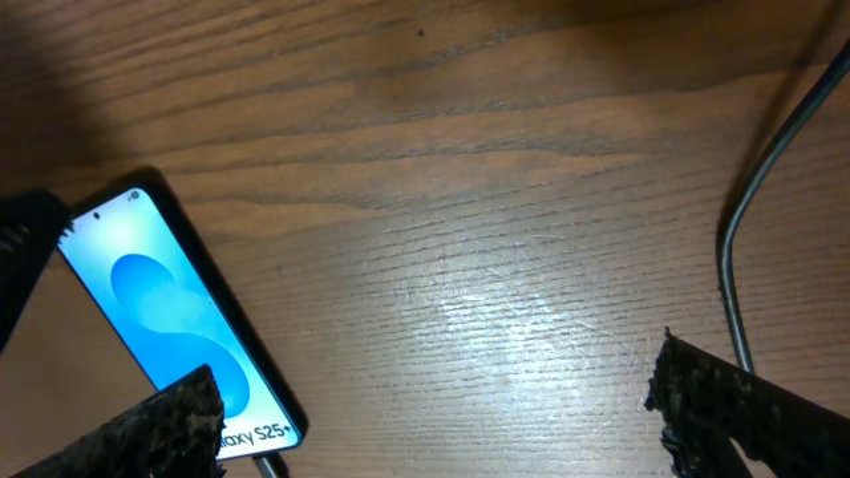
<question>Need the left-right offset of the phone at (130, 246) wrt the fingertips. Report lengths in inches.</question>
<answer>About 6 in left, I think.</answer>
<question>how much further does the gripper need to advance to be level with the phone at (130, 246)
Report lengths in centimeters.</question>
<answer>Looks like 11 cm.</answer>
